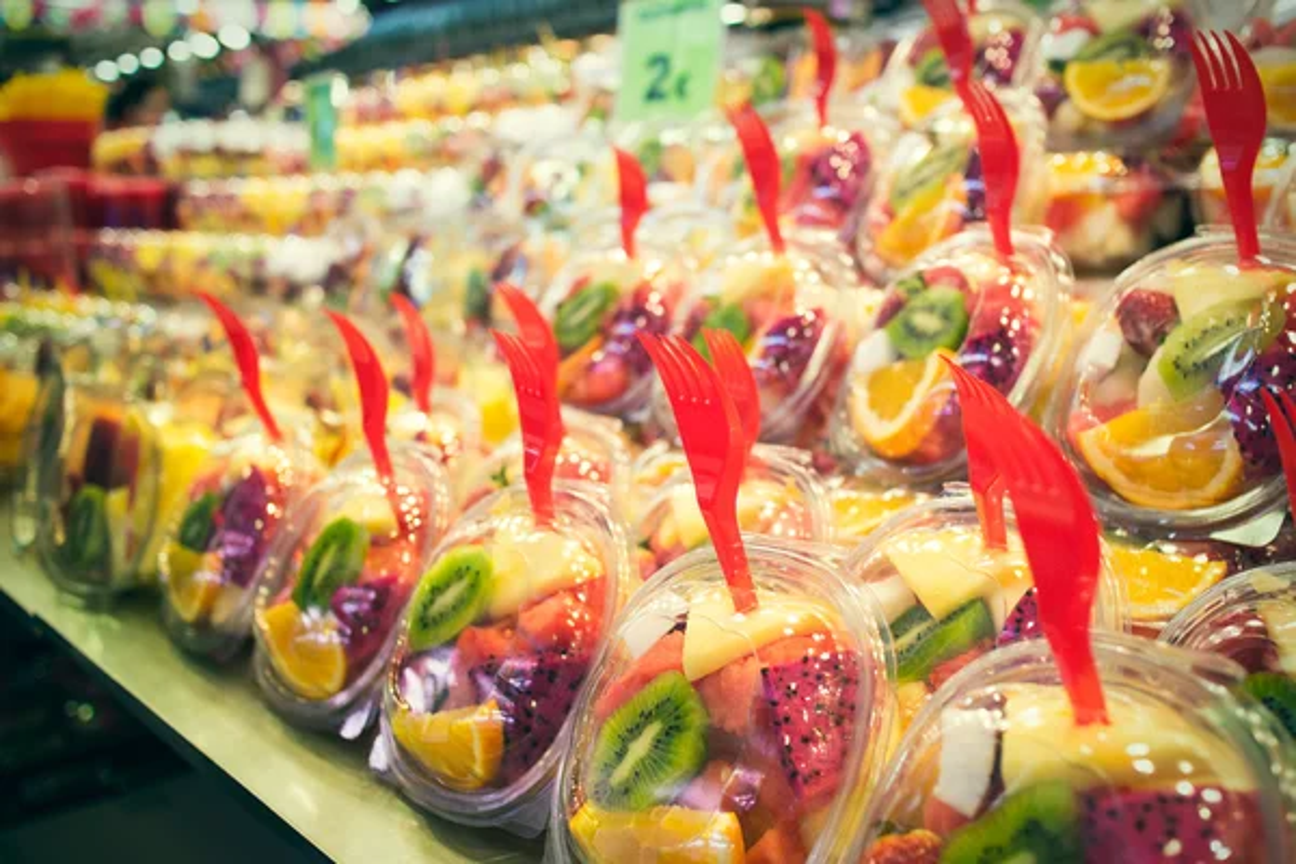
How long is the purple fruit piece at (813, 718) in reality?
a. 4.9 cm
b. 7.8 cm
a.
Teleop here, how wide is the red plastic fork at (1050, 541) so I can set the jaws?
a. 2.2 cm
b. 1.0 cm
a.
Compute the real length of the fruit salad cup at (500, 655).
a. 13.5 cm
b. 7.2 cm
a.
Which would the camera see as farther away: the fruit salad cup at (500, 655) or the red plastic fork at (1050, 541)?
a. the fruit salad cup
b. the red plastic fork
a.
Checking: how far is the orange slice at (1167, 454) from my camera right now?
a. 36.7 cm
b. 64.9 cm
b.
